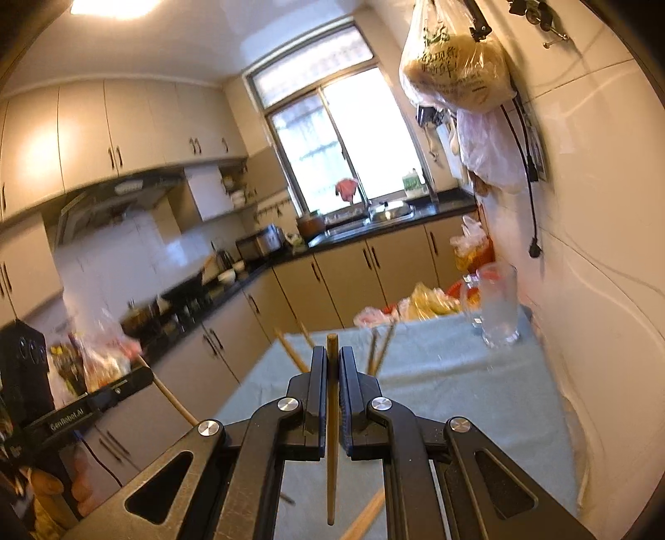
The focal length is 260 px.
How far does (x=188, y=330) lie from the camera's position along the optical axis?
1.111 metres

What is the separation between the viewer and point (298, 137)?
1994 mm

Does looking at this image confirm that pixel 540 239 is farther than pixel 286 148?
No

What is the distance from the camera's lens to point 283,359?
667 millimetres

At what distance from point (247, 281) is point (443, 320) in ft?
4.234

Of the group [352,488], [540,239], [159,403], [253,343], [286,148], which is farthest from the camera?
[286,148]

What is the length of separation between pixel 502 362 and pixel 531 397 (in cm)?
10.1

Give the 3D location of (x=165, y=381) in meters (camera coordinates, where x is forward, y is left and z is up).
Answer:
(0.922, 0.732, -0.430)

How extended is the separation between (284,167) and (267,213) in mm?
455

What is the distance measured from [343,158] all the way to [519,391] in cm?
208.6

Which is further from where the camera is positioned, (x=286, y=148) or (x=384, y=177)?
(x=286, y=148)

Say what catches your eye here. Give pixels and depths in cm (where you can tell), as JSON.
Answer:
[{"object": "table", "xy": [478, 395], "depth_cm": 34.1}, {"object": "empty glass mug", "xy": [496, 308]}]

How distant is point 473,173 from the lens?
0.819 metres

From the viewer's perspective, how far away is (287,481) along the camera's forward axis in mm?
318

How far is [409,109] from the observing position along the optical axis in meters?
1.498

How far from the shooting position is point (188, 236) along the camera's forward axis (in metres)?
1.778

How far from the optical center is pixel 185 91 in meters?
1.348

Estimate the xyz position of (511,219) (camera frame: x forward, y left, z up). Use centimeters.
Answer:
(68.3, -62.4, 23.0)
